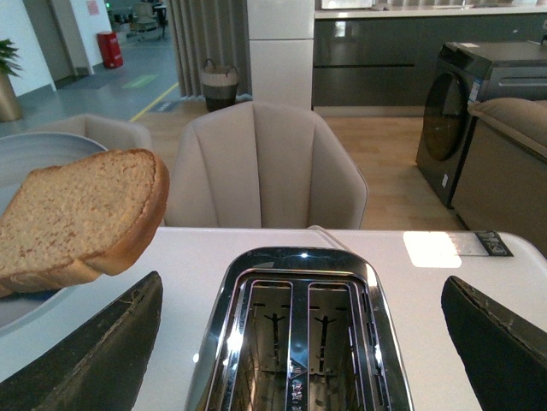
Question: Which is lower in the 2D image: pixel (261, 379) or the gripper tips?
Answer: Pixel (261, 379) is lower in the 2D image.

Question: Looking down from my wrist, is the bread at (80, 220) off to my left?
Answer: Yes.

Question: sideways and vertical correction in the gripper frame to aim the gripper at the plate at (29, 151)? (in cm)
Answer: The sideways and vertical offset from the gripper's axis to the plate at (29, 151) is 22.7 cm to the left and 3.7 cm down.

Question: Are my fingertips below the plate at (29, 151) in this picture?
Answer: Yes.

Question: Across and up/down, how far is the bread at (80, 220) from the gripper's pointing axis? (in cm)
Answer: Shift 13.1 cm to the left and 4.4 cm down.

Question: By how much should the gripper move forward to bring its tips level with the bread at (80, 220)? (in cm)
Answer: 10.6 cm.

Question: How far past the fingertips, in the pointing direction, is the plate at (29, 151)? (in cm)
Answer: It's 21.0 cm.

